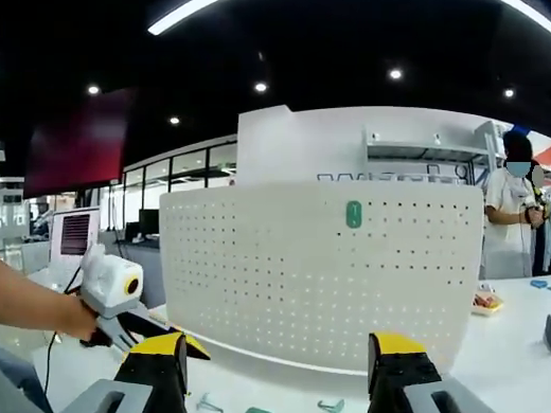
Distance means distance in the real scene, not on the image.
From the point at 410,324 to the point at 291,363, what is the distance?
0.833 feet

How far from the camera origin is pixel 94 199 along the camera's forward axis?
16.772 feet

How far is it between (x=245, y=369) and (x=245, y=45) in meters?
2.764

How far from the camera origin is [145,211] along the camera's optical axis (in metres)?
2.610

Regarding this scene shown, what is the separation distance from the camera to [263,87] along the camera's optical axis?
243.8cm

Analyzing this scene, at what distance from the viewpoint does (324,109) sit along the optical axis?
9.293ft

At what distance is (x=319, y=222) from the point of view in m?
0.378

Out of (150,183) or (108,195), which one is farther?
(108,195)

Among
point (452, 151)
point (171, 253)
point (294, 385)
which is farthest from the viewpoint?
point (452, 151)

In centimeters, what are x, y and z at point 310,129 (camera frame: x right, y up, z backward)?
(47.1, 104.5, -288.2)

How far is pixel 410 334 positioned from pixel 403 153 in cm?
235.2

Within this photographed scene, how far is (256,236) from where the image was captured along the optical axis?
42.3 cm

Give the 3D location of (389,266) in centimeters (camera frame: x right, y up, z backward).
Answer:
(18.9, -9.5, -32.8)

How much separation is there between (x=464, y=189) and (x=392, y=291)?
221 millimetres

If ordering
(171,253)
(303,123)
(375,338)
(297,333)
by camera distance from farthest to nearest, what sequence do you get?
(303,123) → (171,253) → (297,333) → (375,338)

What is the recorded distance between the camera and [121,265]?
0.214 metres

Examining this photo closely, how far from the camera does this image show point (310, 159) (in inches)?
112.66

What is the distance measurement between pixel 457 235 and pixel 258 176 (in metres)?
2.750

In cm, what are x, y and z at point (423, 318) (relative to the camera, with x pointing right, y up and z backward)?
(26.2, -18.8, -29.4)

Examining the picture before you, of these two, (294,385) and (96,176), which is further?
(96,176)

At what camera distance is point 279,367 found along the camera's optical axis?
1.218ft

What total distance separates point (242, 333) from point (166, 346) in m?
0.407
